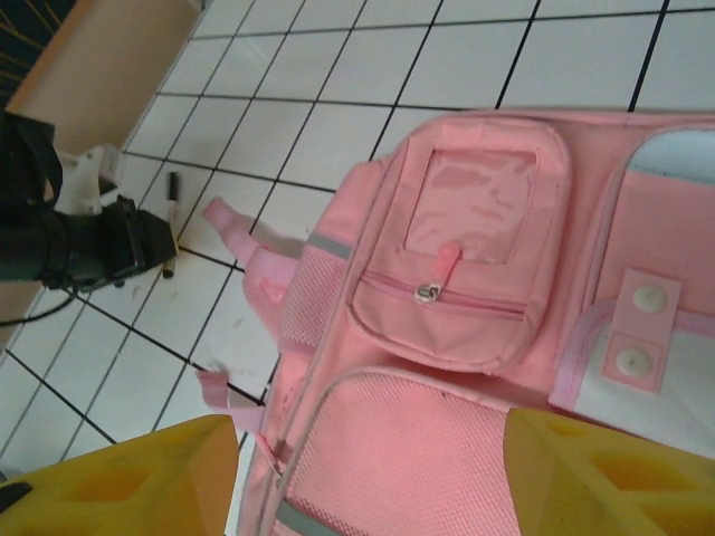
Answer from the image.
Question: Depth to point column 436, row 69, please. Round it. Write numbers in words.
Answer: Forty-two centimetres

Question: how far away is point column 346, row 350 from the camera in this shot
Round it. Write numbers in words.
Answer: Twenty-seven centimetres

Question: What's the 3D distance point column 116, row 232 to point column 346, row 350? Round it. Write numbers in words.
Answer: Twenty-five centimetres

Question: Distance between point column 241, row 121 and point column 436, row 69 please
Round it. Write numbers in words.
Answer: Twenty-four centimetres

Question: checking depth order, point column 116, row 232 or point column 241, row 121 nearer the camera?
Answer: Point column 116, row 232

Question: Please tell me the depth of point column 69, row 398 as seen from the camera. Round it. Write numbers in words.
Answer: Forty-seven centimetres

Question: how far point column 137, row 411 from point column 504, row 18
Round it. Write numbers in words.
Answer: Fifty-one centimetres

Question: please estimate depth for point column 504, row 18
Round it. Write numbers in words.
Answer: Forty-one centimetres

